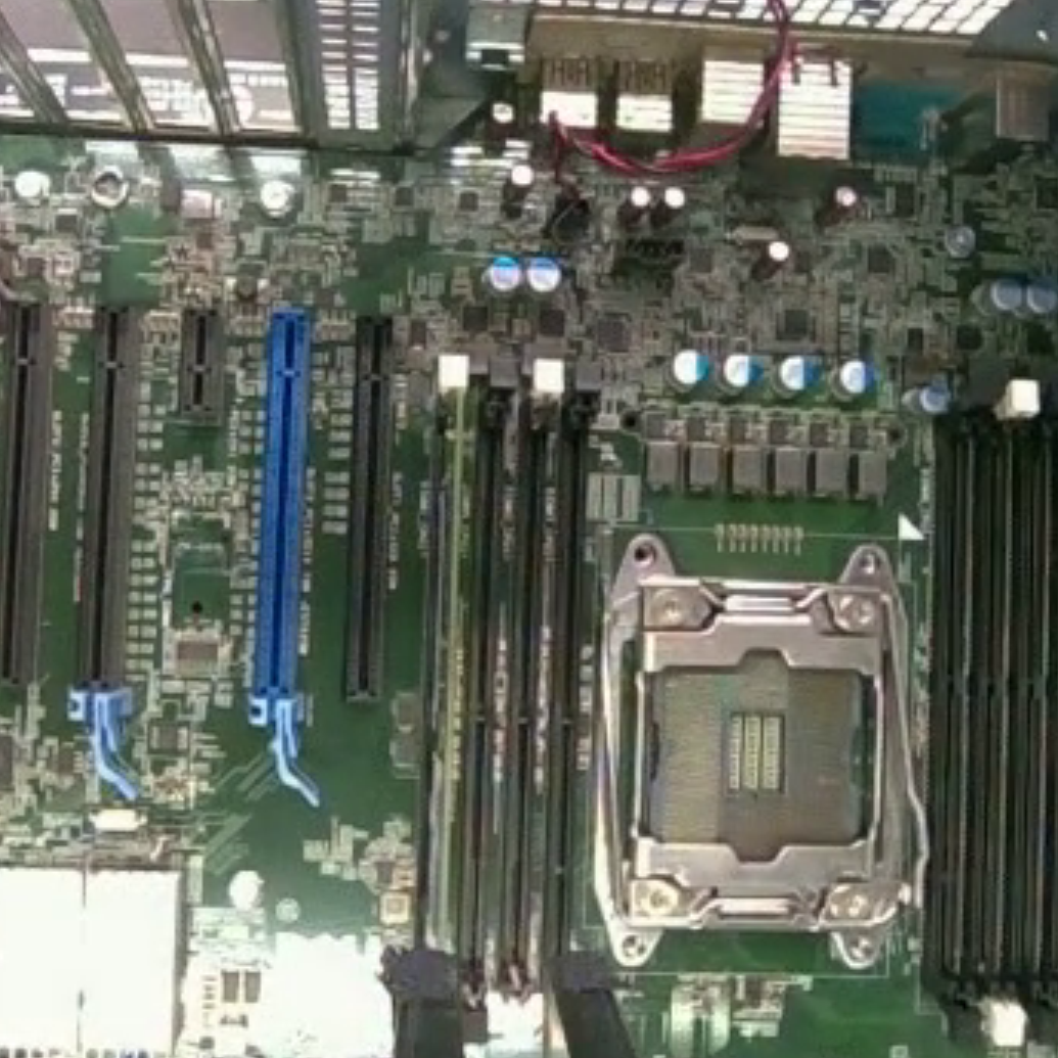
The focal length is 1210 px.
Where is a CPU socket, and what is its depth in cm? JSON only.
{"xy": [755, 765], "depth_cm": 29.5}
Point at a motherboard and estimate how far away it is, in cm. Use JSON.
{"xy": [495, 559], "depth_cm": 29.4}
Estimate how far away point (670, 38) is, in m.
0.272
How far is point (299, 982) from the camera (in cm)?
28.9
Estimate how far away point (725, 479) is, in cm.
29.9
